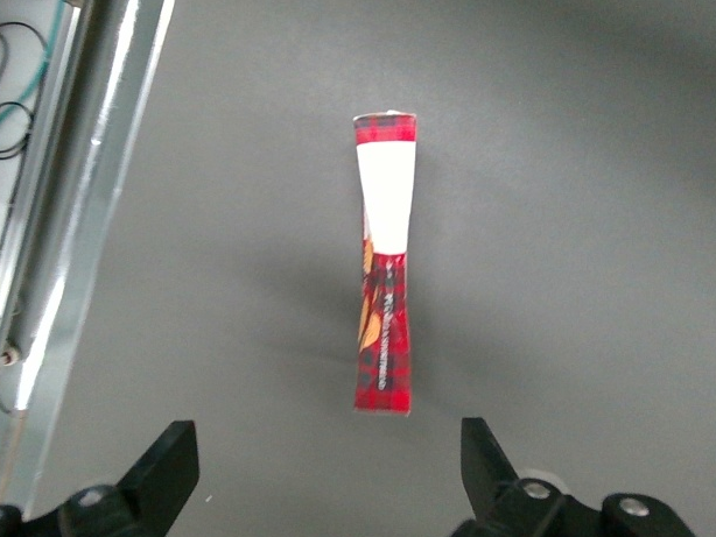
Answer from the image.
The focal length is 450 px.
Question: Give the depth of the red cookie box located at x=381, y=274 relative to the camera. Give it in mm. Roughly is fine.
Answer: 318 mm

Question: Is it more than 650 mm from the camera to the spot at x=345, y=80? Yes or no?
Answer: No

Question: Depth of the spot at x=540, y=418 from the viewer in mm? Roughly is fine.
Answer: 425 mm

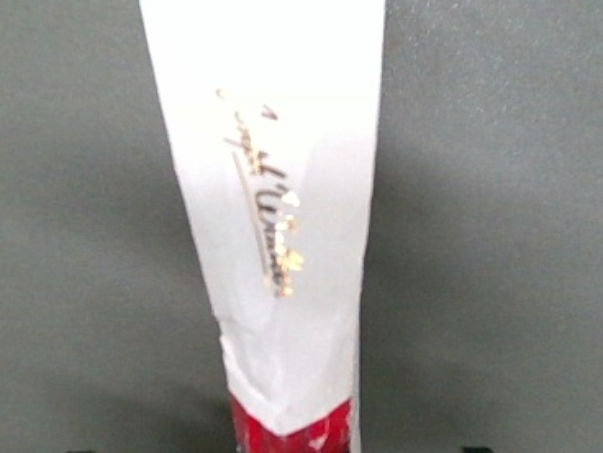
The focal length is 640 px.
Question: Give the depth of the spot at x=284, y=320 relative to the camera. Give it in mm. Roughly is fine.
Answer: 107 mm

Question: Is it more than 300 mm from the camera to the spot at x=389, y=251? Yes or no?
Answer: No

Question: Depth of the red cookie box located at x=269, y=178 from the viewer in mm? Roughly is fine.
Answer: 104 mm

